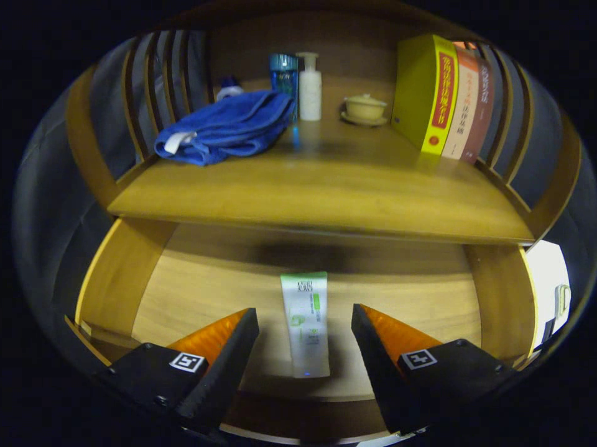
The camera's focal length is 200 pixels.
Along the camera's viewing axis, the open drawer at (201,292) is 24 cm out.
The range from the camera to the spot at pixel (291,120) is 35 cm.
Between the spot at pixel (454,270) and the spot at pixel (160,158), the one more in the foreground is the spot at pixel (454,270).
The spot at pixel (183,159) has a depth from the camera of 24 cm.
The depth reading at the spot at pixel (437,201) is 16 cm.
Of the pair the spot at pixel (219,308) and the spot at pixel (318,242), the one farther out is the spot at pixel (318,242).
